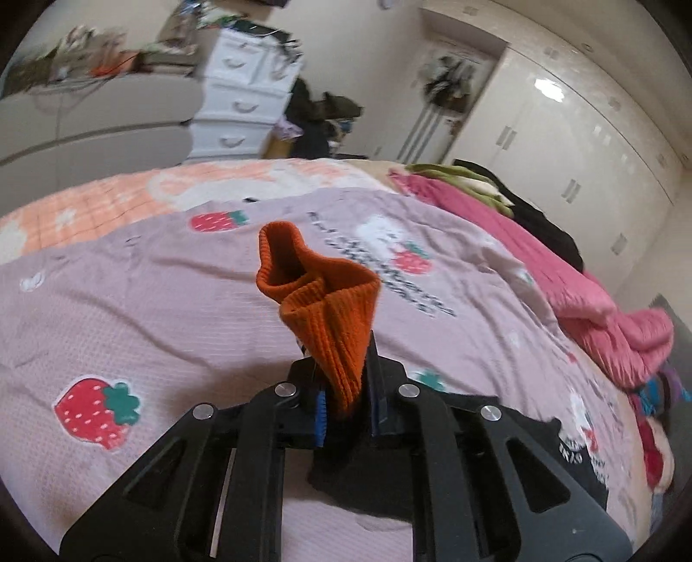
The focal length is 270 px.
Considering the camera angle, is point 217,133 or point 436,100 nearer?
point 217,133

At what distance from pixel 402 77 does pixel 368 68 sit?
0.773 meters

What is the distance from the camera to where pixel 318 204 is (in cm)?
45.6

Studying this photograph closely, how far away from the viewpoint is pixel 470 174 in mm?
1004

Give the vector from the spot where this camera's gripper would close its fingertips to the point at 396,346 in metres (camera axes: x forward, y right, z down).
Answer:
(0.145, 0.054, 0.042)

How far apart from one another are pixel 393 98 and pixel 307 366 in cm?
345.5

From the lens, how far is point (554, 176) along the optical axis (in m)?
1.776

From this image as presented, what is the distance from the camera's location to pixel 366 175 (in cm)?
76.9

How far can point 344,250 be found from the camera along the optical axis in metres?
0.373

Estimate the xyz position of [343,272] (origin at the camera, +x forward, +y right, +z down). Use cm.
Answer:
(8.4, -0.1, -0.1)

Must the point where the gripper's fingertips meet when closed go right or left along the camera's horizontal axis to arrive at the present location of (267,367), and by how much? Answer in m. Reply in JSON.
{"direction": "left", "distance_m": 0.063}

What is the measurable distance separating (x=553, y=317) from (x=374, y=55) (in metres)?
2.572

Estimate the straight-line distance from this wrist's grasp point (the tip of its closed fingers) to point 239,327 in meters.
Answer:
0.123

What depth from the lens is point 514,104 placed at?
5.581 feet

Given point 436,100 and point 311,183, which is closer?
point 311,183

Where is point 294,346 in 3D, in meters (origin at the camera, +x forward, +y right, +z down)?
(0.224, -0.045, 0.062)

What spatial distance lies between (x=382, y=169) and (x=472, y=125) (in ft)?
5.710

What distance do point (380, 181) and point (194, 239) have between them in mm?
706

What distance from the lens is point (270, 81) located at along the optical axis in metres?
1.023

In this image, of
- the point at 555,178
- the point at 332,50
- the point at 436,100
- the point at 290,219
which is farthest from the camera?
the point at 436,100

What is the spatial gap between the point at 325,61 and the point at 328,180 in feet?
5.689

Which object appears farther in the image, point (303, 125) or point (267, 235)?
point (303, 125)

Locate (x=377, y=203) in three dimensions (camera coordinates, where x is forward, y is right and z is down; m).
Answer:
(0.570, 0.070, -0.157)

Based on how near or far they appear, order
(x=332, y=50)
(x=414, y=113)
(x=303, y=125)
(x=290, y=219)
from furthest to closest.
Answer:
1. (x=414, y=113)
2. (x=332, y=50)
3. (x=303, y=125)
4. (x=290, y=219)

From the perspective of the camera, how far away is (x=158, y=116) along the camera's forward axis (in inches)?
26.37

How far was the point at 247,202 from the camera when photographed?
1.194ft

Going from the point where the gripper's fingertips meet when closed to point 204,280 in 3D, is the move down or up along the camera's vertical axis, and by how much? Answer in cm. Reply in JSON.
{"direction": "up", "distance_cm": 3.0}
